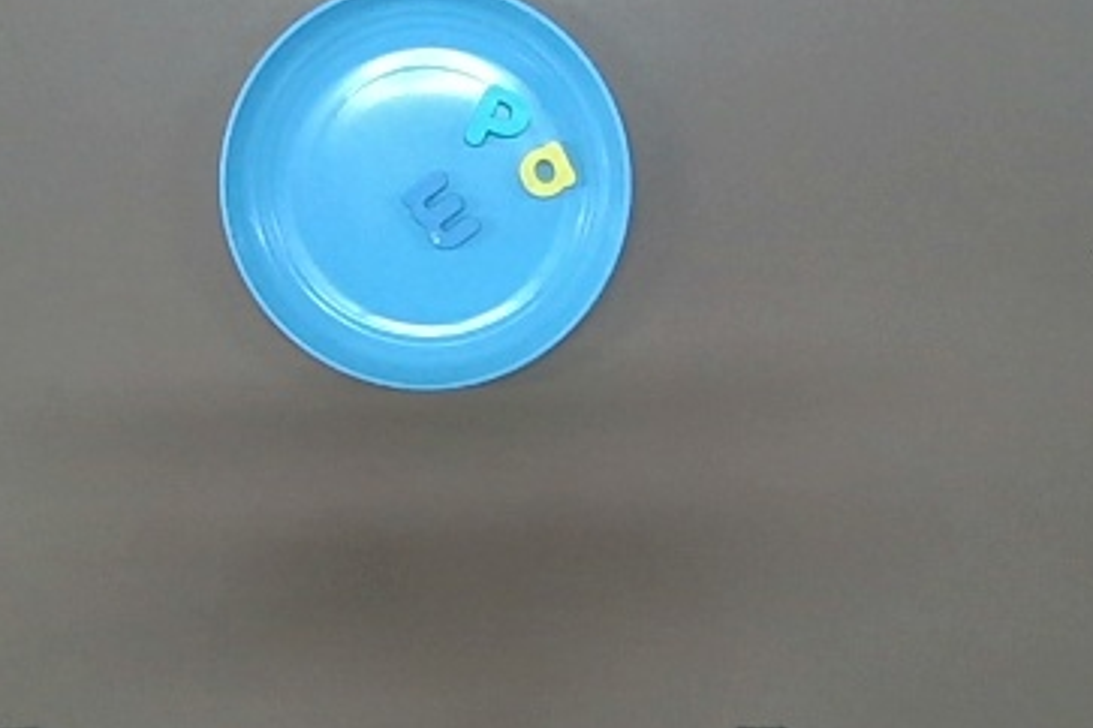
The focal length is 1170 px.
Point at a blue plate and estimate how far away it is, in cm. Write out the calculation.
Position in the image: (429, 157)
Edge pixels: (221, 185), (630, 185)
Span in pixels = 630 - 221 = 409 px
Real span ≈ 19.7 cm
Depth = focal length × real span / span in pixels = 1170 × 19.7 / 409 = 56.4 cm
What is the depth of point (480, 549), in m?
0.618
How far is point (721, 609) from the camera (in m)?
0.624
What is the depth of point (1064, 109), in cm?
57.8
